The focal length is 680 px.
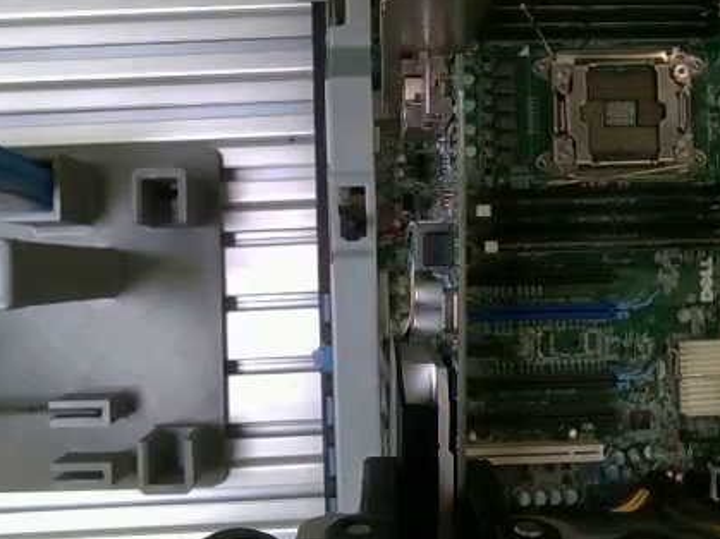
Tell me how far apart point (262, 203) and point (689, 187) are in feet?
0.838

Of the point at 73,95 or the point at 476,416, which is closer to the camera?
the point at 476,416

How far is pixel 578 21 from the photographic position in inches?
15.48

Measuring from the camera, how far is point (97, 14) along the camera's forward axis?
16.55 inches

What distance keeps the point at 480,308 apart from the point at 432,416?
0.808ft

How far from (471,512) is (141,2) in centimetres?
38.6

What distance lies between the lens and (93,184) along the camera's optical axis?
0.414 metres

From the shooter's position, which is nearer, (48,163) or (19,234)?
(48,163)

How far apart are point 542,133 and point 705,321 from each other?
14.9cm

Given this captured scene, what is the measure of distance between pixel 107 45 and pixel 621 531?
412 mm

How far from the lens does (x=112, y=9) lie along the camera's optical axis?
42.0 cm

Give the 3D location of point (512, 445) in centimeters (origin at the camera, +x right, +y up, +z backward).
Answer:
(8.9, -10.2, -39.0)

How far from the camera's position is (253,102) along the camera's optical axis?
419 mm

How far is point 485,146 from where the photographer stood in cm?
39.3

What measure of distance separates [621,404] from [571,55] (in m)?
0.207

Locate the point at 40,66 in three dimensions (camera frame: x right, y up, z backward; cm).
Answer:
(-19.6, 12.5, -42.1)

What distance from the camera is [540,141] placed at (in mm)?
393

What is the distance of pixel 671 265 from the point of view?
395 millimetres

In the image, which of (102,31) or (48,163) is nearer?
(48,163)

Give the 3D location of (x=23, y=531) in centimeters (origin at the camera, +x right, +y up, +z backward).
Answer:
(-20.7, -16.2, -42.1)

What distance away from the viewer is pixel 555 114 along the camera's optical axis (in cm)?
38.8
